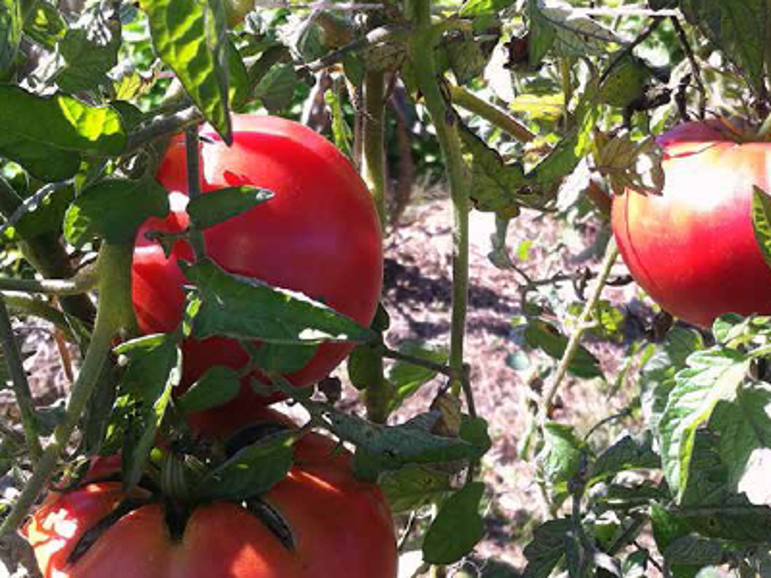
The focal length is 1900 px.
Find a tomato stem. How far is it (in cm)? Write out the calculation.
Position in the image: (78, 399)
Edges: (8, 565), (132, 245)
Span in pixels = √((132 - 8)² + (565 - 245)²) = 343 px
True span ≈ 9.1 cm
Depth = focal length · true span / span in pixels = 1900 · 9.1 / 343 = 50.4 cm
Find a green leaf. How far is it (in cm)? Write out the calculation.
Position in the image: (263, 311)
Edges: (186, 274), (374, 340)
Span in pixels = √((374 - 186)² + (340 - 274)²) = 199 px
True span ≈ 5.0 cm
Depth = focal length · true span / span in pixels = 1900 · 5.0 / 199 = 47.7 cm
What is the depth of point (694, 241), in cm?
58.9
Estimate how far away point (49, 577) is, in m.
0.548
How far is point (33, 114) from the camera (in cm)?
46.8
